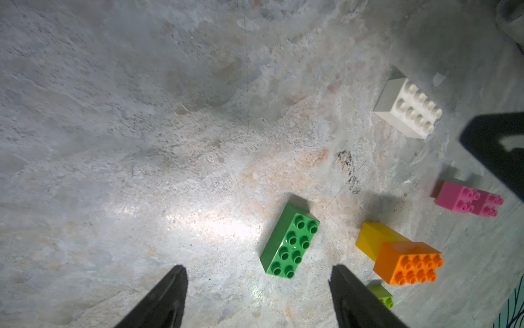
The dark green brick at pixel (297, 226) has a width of 3.6 centimeters.
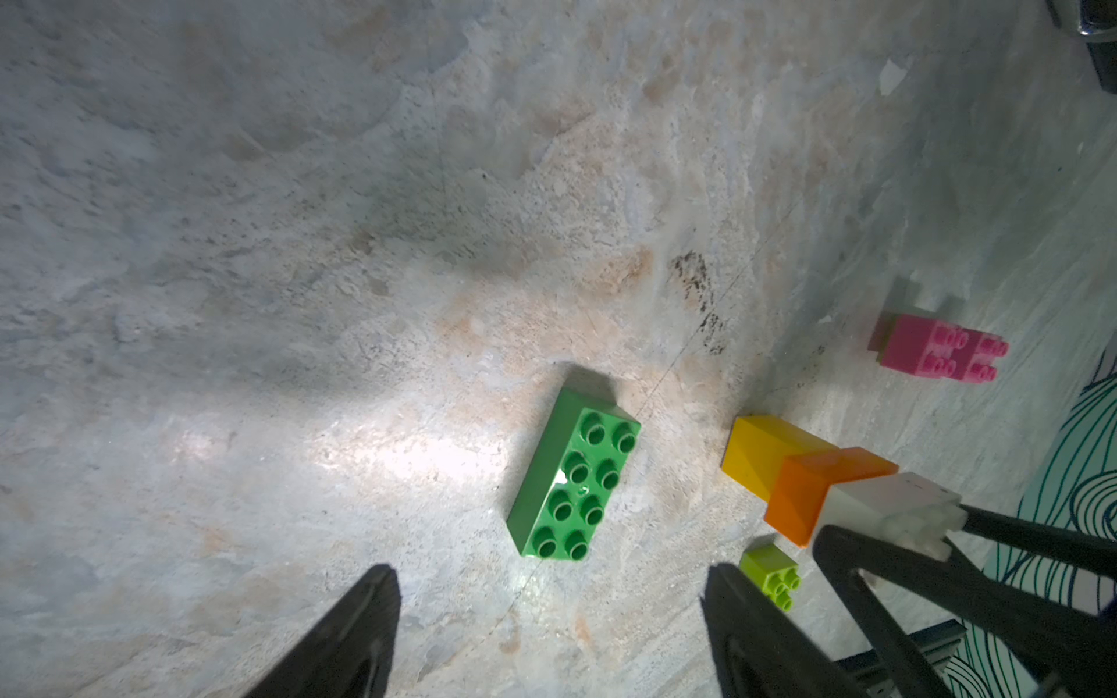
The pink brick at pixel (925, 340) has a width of 3.8 centimeters.
